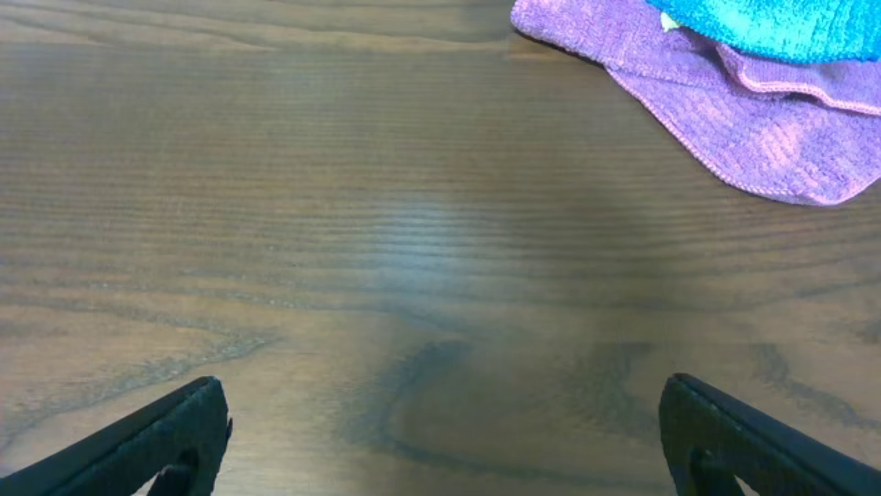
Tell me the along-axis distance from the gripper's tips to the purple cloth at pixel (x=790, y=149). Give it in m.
Close to 0.172 m.

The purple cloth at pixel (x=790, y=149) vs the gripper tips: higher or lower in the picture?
In the picture, the purple cloth at pixel (x=790, y=149) appears higher than the gripper tips.

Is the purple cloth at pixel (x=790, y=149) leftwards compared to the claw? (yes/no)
No

